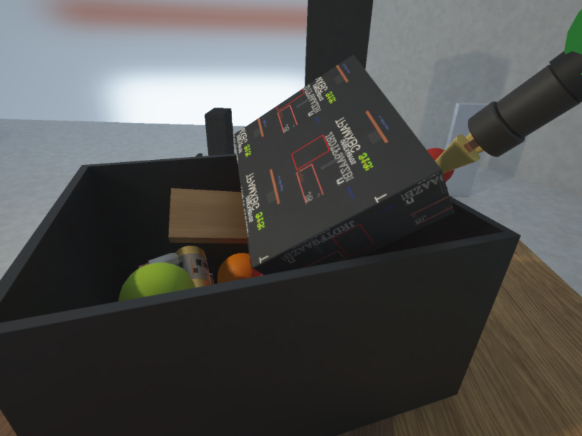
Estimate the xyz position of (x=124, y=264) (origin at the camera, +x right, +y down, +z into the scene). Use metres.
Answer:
(-0.252, 0.071, 0.500)

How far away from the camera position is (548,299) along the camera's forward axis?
0.548m

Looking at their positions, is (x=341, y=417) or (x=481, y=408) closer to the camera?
(x=341, y=417)

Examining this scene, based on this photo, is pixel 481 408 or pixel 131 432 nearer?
pixel 131 432

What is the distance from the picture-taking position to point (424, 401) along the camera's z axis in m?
0.375

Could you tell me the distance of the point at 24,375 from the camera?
0.199 metres

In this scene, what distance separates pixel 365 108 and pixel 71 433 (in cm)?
35.3

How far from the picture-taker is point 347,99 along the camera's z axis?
0.341 m

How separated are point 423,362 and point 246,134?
0.321m

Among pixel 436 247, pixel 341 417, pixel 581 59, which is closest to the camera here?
pixel 436 247

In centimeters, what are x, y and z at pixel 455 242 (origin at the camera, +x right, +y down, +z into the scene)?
(13.7, 2.0, 27.7)

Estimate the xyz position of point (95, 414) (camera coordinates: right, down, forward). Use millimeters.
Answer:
(-137, 138, 231)

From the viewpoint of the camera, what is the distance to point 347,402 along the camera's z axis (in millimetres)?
326

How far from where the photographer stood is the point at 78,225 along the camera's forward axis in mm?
359

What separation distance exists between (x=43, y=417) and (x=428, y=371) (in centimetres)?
33.4

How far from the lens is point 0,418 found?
1.171ft

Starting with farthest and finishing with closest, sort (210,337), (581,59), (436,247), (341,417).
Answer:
(581,59)
(341,417)
(436,247)
(210,337)

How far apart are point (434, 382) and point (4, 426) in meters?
0.463

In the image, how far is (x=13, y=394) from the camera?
0.203 metres

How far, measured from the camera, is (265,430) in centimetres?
30.4

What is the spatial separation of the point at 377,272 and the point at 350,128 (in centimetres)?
14.1

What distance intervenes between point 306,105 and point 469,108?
91.86 inches

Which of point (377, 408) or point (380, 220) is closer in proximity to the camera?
point (380, 220)
